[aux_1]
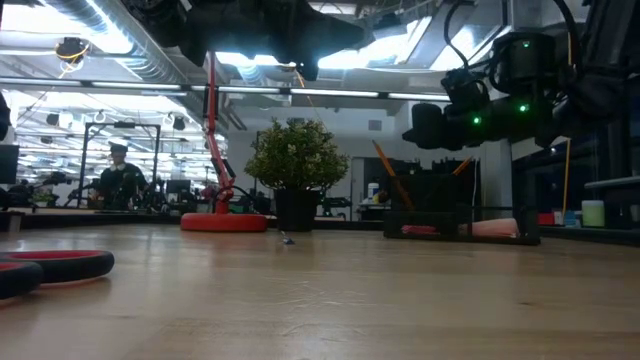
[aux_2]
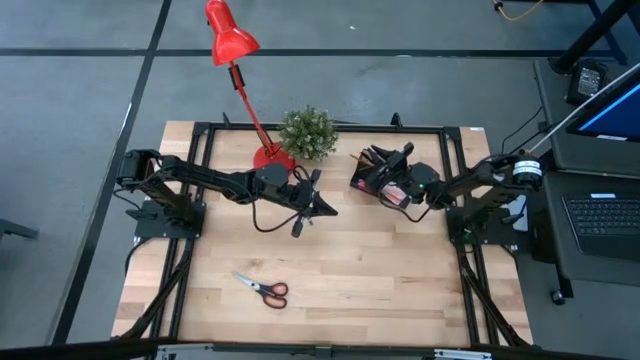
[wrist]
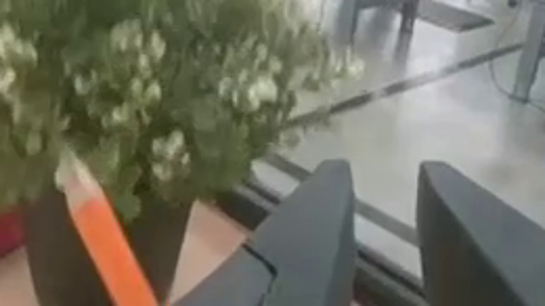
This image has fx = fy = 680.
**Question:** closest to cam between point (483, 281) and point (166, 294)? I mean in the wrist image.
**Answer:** Going with point (483, 281).

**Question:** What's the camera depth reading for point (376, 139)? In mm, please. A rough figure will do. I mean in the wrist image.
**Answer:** Its depth is about 2373 millimetres.

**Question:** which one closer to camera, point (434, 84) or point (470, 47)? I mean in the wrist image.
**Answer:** Point (434, 84) sits closer.

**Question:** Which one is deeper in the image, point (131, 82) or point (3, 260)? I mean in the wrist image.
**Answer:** Farther: point (3, 260)

